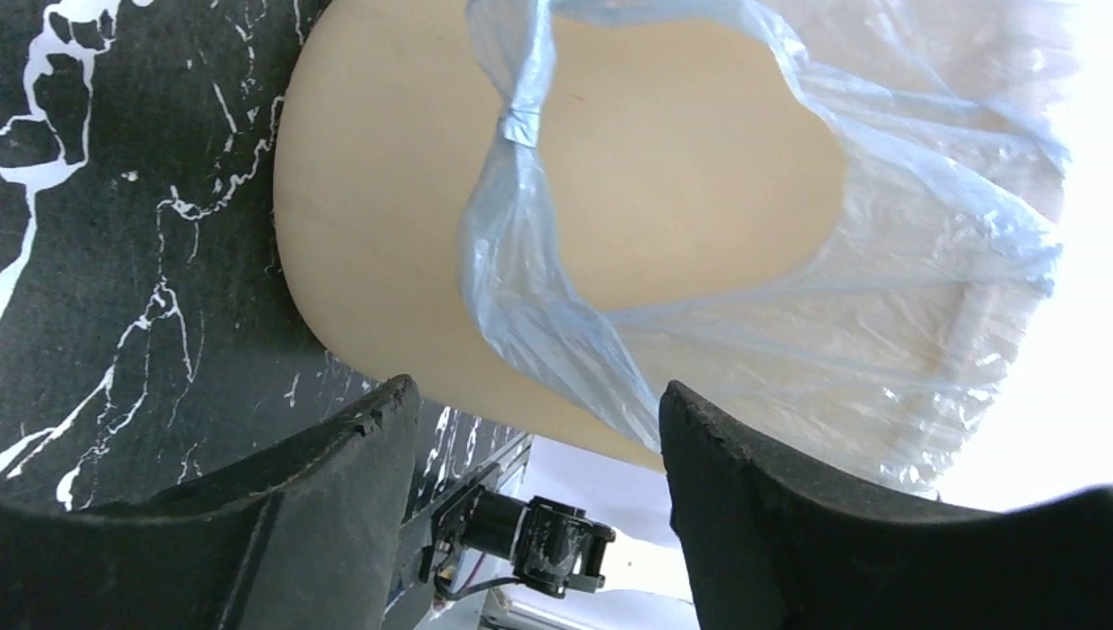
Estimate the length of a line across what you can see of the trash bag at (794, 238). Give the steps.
Actual span ≈ 16.2 cm
Endpoints: (460, 227), (1059, 248)
Span in the image = √((1059 − 460)² + (248 − 227)²) = 599 px
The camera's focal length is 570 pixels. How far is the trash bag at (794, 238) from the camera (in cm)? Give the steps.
Depth = focal length × actual span ÷ span in the image = 570 × 16.2 ÷ 599 = 15.4 cm
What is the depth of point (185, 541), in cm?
5.2
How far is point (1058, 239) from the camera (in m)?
0.144
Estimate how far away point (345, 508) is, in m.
0.093
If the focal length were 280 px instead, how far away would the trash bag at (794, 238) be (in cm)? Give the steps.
Depth = focal length × actual span ÷ span in the image = 280 × 16.2 ÷ 599 = 7.6 cm
